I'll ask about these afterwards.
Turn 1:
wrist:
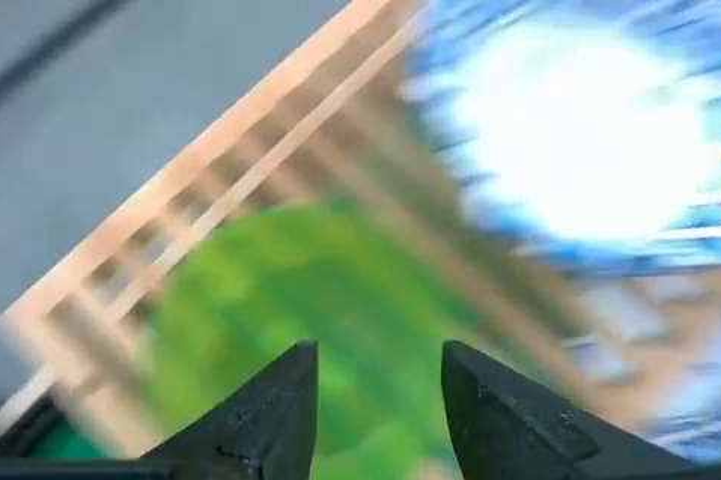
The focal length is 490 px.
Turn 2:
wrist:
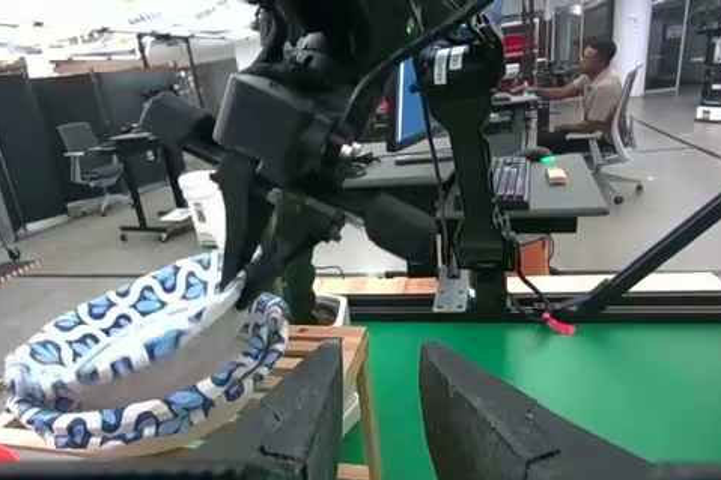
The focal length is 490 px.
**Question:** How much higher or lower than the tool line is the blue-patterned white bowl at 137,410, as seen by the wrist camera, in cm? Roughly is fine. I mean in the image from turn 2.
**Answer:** down by 10

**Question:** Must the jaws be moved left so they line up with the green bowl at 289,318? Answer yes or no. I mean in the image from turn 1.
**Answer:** Yes.

